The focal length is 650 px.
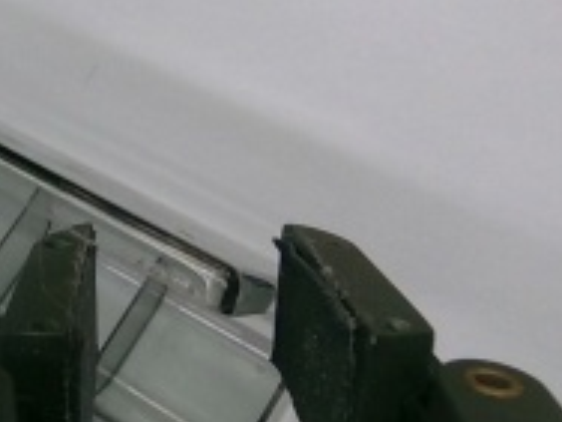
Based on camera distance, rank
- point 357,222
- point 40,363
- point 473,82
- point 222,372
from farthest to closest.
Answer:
point 473,82, point 357,222, point 222,372, point 40,363

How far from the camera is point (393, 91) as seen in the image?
0.288 meters

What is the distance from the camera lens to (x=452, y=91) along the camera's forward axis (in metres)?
0.287

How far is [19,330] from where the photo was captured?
71mm

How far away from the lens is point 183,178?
0.883 ft

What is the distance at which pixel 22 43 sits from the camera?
0.985 ft

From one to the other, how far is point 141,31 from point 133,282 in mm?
126

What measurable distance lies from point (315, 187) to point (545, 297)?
91 mm

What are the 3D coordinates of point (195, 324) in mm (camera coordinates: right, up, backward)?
(-32, -43, -240)

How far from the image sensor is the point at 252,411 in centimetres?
22.6

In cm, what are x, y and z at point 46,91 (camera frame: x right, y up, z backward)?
(-10.7, 5.5, -28.8)

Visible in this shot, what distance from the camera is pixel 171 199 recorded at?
0.265m

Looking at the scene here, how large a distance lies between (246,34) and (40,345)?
24.9 cm

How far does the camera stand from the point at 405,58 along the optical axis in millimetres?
295

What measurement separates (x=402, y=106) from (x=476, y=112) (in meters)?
0.028

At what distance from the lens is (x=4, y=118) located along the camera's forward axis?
11.10 inches

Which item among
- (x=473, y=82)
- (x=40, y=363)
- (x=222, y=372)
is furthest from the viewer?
(x=473, y=82)

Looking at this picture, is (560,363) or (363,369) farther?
(560,363)

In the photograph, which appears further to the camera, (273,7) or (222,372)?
(273,7)

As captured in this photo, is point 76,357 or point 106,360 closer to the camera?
point 76,357

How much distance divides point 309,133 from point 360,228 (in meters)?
0.047

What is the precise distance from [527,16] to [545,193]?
82mm

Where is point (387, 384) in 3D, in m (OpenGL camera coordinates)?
(0.012, -0.020, -0.078)
